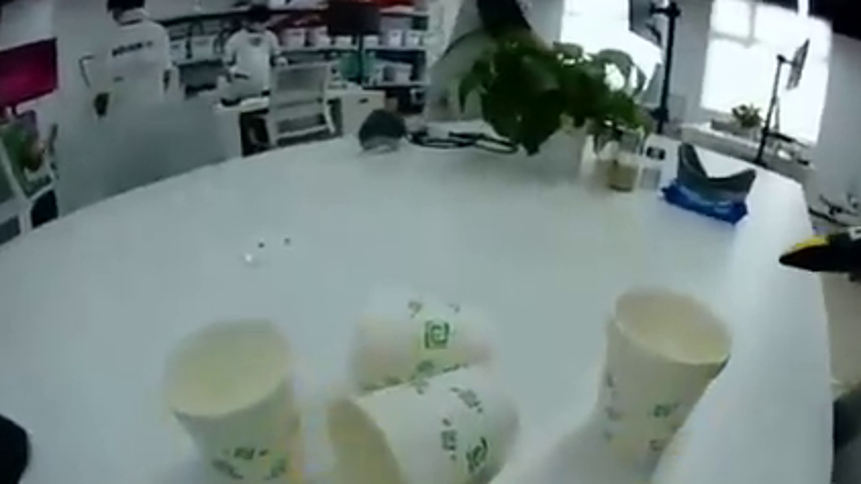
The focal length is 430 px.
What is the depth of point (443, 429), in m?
0.19
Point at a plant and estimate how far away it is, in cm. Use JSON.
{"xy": [535, 88], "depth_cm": 68.9}
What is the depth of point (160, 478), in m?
0.20
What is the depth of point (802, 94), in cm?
350.9
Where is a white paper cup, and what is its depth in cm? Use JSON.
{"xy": [413, 337], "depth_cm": 25.8}
